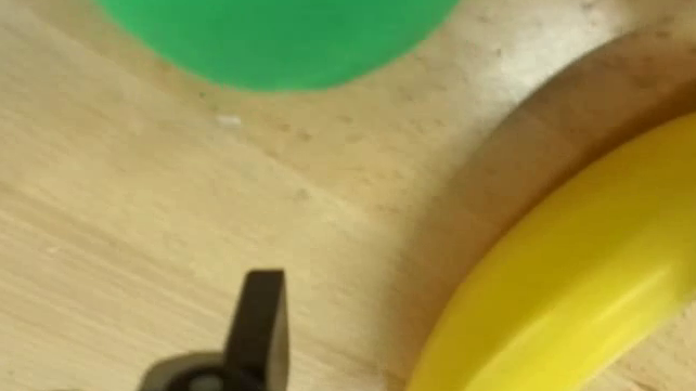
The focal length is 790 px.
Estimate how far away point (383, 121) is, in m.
0.17
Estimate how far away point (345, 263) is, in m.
0.20
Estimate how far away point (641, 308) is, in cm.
15.1
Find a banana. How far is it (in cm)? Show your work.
Location: (675, 207)
Edge pixels: (585, 169), (688, 302)
Size in the image = √((688 - 585)² + (302 - 169)²) = 168 px
True size ≈ 3.3 cm
Depth = focal length · true size / size in the image = 790 · 3.3 / 168 = 15.5 cm
